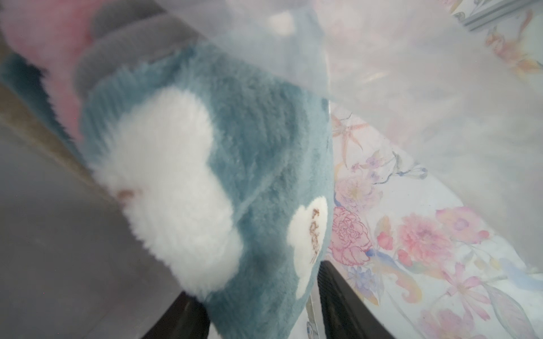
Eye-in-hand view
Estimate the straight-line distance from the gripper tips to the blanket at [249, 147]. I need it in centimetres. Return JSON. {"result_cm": 6.4}
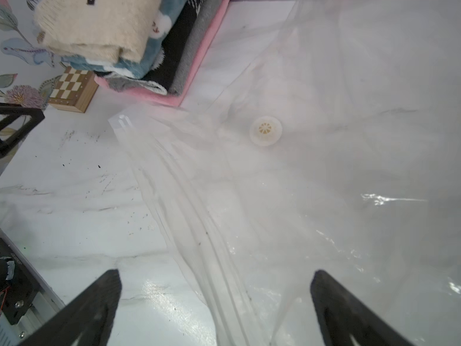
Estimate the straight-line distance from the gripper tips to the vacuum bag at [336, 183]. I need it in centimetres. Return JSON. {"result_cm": 25.6}
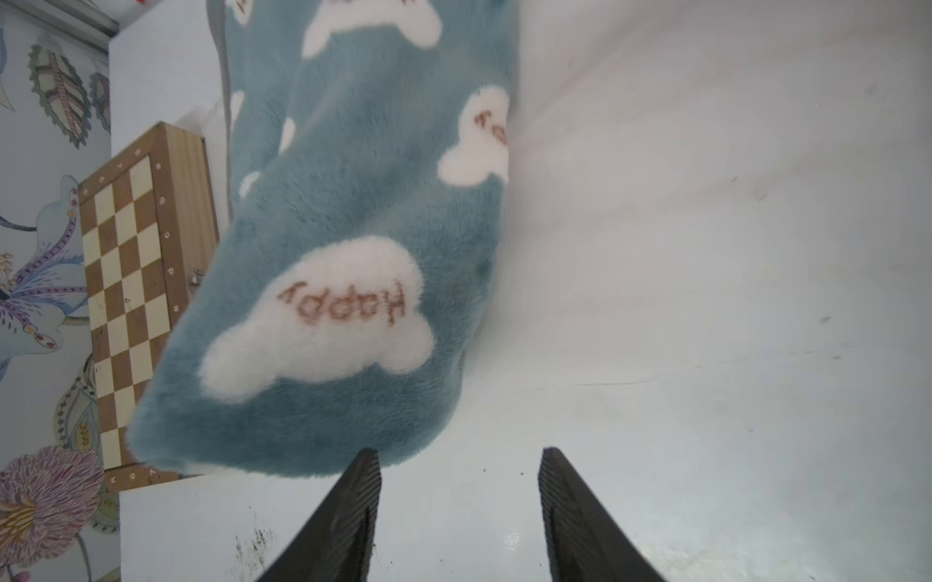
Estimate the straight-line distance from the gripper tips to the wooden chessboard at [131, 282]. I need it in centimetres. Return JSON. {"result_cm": 29.8}
